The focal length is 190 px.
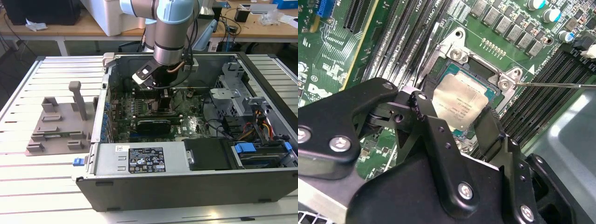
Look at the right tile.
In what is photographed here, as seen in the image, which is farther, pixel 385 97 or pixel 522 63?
pixel 522 63

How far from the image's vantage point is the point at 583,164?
0.455ft

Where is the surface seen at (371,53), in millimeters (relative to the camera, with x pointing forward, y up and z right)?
(134, 42, -55)

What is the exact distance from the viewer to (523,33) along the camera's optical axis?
135 mm

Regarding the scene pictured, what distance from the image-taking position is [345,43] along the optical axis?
5.43 inches

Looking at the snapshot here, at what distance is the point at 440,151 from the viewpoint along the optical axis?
75 mm

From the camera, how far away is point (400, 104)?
0.350 feet

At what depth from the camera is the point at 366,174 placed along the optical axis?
0.199 meters

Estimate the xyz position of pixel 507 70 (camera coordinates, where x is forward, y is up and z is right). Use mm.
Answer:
(151, 33, 50)

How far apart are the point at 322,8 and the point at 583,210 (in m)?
0.190

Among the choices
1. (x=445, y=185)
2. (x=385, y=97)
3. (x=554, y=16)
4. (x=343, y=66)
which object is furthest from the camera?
(x=343, y=66)

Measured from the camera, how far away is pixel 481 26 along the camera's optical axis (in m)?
0.135

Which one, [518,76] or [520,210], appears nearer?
[520,210]

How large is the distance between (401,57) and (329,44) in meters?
0.055

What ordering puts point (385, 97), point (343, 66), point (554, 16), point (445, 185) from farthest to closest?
point (343, 66)
point (554, 16)
point (385, 97)
point (445, 185)

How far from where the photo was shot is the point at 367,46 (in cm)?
11.8

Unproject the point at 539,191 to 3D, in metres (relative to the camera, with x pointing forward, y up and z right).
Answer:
(0.103, -0.045, 0.052)

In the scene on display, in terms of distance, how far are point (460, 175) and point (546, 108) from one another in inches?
5.24

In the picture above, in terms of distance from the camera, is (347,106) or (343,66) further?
(343,66)

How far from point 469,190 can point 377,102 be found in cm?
6.1

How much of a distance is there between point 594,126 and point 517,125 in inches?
2.29

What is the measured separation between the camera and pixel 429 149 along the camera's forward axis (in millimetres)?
80

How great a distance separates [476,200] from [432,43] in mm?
114
